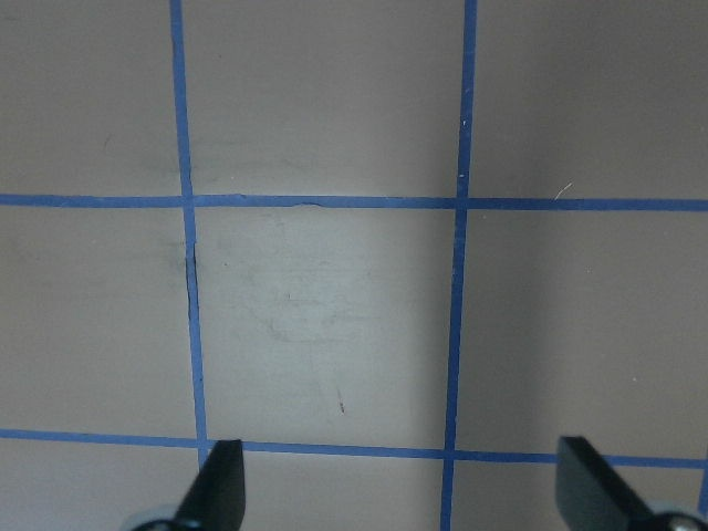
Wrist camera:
The distance from the camera to the spot at <154, 394> is 19.4 inches.
The z-distance from the camera to the spot at <366, 94> is 16.6 inches.
The 3D distance between the spot at <366, 94> and the spot at <173, 386> comes to 12.7 inches.
Going straight from the spot at <266, 123> to the spot at <693, 142> covers 13.8 inches.
The distance from the camera to the spot at <445, 305> comes out to 17.9 inches.
In the real scene, the spot at <154, 394> and the spot at <445, 305> are separated by 11.4 inches, point to point.
The range from the camera to the spot at <266, 123> is 17.0 inches.
Compared with the spot at <693, 142>, the spot at <173, 386> is farther from the lens by 3.0 inches.
